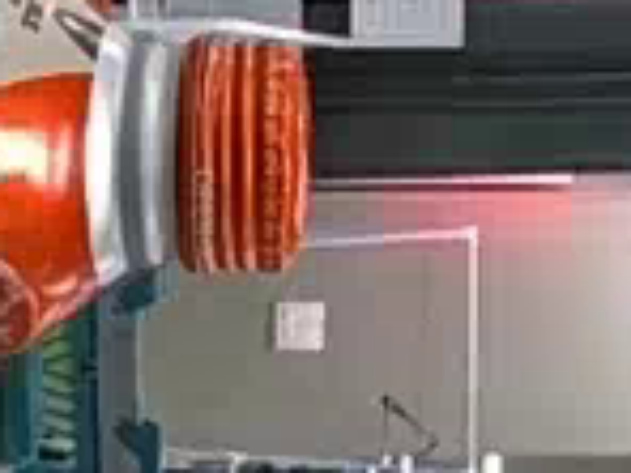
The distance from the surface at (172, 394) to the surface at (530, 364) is 0.93 m.
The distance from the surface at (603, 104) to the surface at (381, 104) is 0.39 m.
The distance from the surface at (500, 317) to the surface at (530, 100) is 0.97 m.
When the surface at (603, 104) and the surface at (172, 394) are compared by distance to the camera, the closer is the surface at (603, 104).
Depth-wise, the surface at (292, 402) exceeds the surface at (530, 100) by 0.87 m.
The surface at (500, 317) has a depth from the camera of 2.45 m.
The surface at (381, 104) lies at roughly 1.59 m from the camera.
